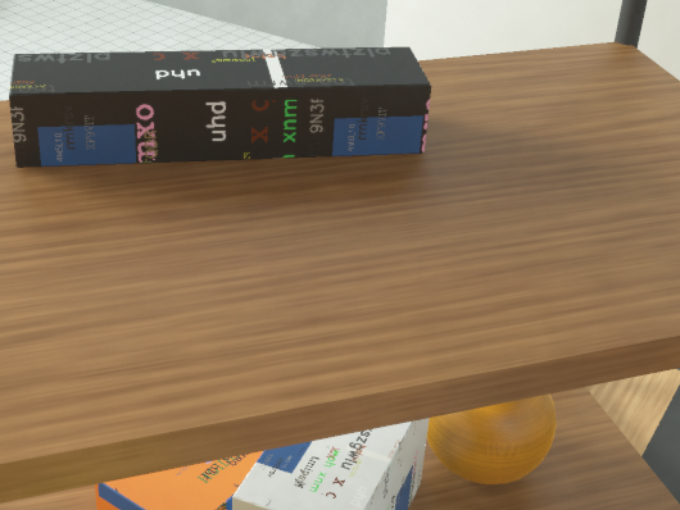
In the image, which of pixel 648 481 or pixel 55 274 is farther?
pixel 648 481

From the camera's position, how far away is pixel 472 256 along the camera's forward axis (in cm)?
49.9

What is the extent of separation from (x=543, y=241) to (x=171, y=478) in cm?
28.1

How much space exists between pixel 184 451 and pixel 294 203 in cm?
15.6

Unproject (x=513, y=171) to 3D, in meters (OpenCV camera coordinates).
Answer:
(0.083, -0.040, 0.564)

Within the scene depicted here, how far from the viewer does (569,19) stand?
937 mm

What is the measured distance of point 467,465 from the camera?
69.5 cm

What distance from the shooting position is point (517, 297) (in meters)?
0.476

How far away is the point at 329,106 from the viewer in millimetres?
549

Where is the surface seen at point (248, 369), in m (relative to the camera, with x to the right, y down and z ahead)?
(-0.033, 0.042, 0.428)

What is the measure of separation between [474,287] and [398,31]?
1.985ft

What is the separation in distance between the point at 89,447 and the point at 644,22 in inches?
25.37

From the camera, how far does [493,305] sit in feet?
1.543

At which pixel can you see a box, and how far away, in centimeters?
(216, 105), 53.9 centimeters

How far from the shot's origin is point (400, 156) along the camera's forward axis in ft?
1.867

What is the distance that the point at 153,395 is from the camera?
0.413 meters
